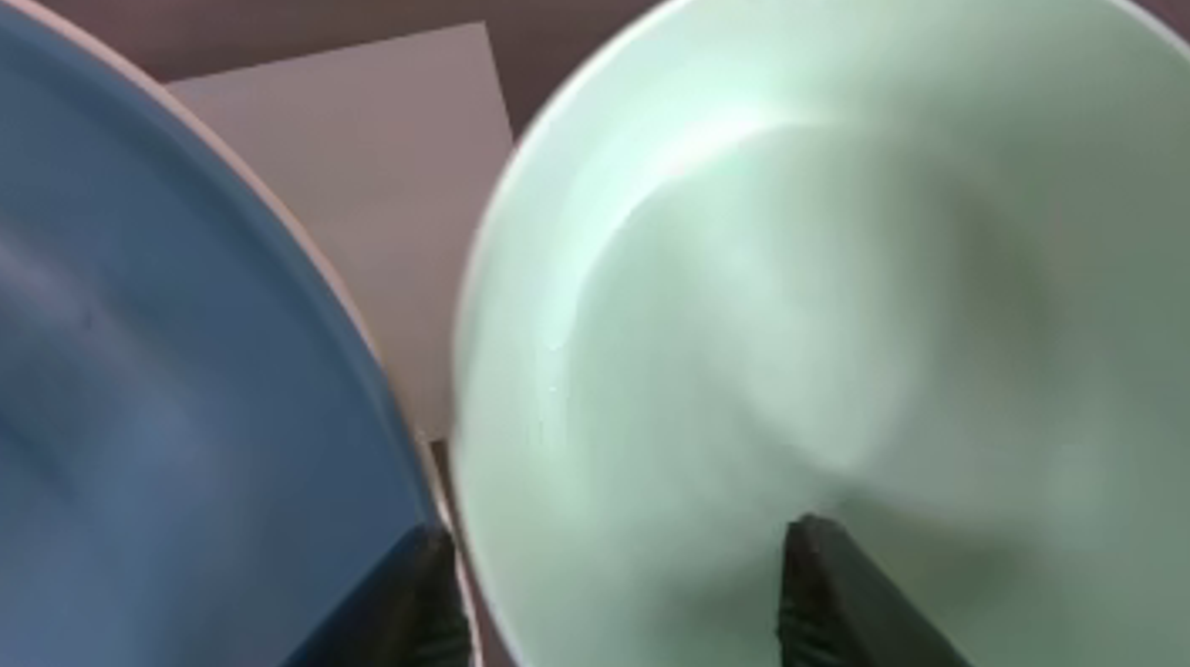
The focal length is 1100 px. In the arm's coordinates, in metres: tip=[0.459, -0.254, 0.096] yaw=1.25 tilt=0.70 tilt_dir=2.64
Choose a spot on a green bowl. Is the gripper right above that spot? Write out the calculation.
Green bowl: pixel (905, 288)
Spot straight below the gripper: (559, 526)
Gap right in the picture ≈ 0.058 m
Gap up in the picture ≈ 0.038 m
Picture right, in the arm's axes = (cos(yaw), sin(yaw)) = (cos(1.25), sin(1.25)) = (0.315, 0.949)
Picture up, in the arm's axes = (-sin(yaw), cos(yaw)) = (-0.949, 0.315)
Move = gap right · picture right + gap up · picture up = 0.058 · (0.315, 0.949) + 0.038 · (-0.949, 0.315) = (-0.018, 0.067) m
Goal = tip + move = (0.459, -0.254) + (-0.018, 0.067) = (0.441, -0.187) m
Distance to move = √((-0.018)² + 0.067²) = 0.069 m
Lined up (within 0.02 m)? 0.069 ≥ 0.02, so no
